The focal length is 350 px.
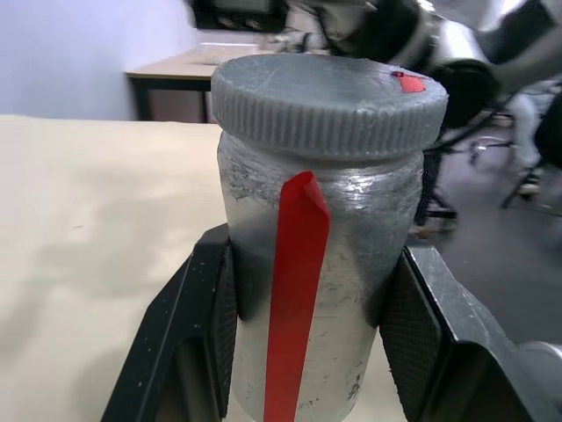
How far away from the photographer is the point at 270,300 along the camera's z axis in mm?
74

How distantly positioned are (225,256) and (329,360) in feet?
0.112

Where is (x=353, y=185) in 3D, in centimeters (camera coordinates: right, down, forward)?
(1.3, -0.5, 6.1)

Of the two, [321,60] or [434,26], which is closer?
[321,60]

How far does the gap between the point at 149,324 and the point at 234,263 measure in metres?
0.024

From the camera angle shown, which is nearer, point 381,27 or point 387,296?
point 387,296

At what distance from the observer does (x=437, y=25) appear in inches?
10.20

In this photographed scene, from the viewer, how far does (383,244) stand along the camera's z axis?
67 millimetres

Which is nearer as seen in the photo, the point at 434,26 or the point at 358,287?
the point at 358,287

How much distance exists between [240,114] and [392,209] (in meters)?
0.033

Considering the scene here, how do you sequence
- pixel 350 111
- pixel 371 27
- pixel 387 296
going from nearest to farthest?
1. pixel 350 111
2. pixel 387 296
3. pixel 371 27

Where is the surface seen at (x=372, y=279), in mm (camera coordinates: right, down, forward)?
(19, 14, 71)

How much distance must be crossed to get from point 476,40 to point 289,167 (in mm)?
287

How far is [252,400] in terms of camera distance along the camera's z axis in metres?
0.096

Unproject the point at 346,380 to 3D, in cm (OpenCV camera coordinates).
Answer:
(1.6, 4.3, 8.7)

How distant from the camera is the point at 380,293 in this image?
7.6cm

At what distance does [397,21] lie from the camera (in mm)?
247

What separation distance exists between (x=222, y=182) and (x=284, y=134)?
0.020 metres

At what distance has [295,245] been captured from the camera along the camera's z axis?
64mm

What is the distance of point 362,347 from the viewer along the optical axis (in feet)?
0.274

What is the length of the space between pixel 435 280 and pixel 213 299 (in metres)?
0.043

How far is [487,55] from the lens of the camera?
0.886 feet

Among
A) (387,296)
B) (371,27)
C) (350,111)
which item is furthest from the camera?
(371,27)
